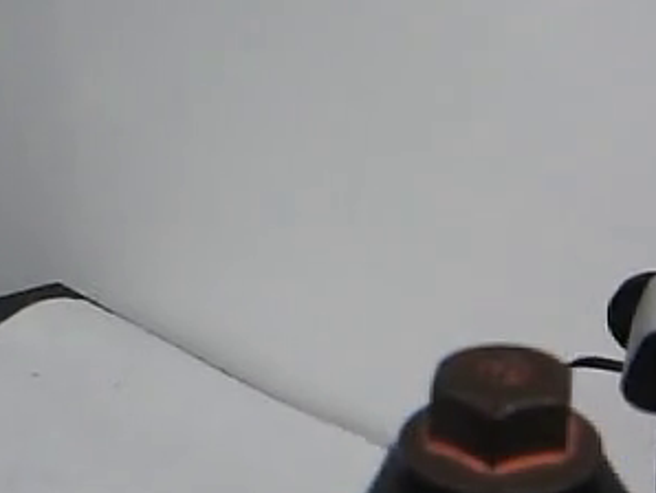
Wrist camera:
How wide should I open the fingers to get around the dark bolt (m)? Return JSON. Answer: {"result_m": 0.013}
